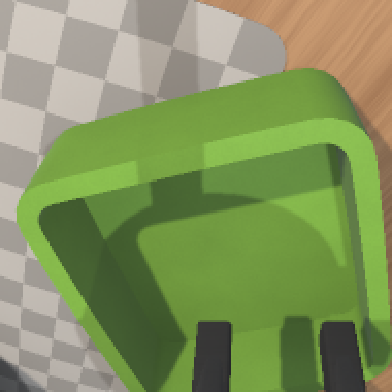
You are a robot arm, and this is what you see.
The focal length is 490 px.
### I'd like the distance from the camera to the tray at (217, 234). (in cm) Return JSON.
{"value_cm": 16.2}

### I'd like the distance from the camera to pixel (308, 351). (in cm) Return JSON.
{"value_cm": 17.2}

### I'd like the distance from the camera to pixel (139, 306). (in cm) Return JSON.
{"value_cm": 18.3}

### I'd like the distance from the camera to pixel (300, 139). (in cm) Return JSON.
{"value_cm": 10.7}

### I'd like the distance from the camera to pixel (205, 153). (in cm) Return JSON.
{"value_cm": 11.1}

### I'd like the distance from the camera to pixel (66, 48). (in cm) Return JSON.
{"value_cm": 13.2}

